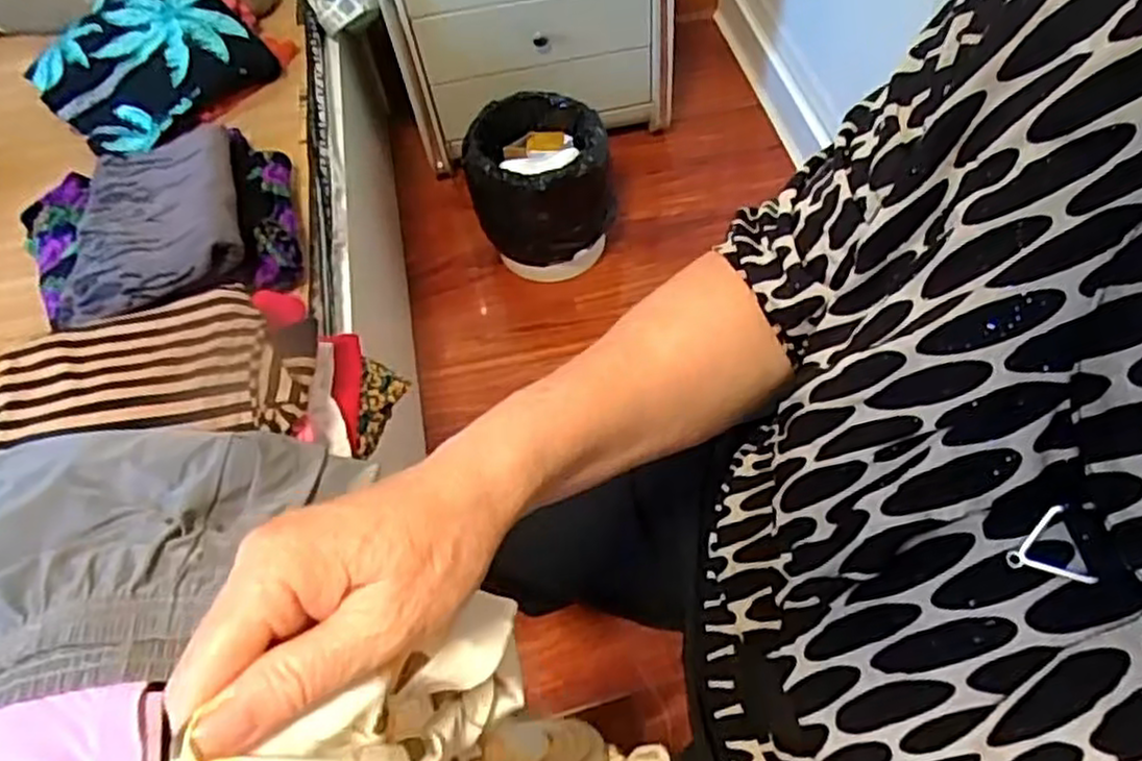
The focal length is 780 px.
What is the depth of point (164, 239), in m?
0.804
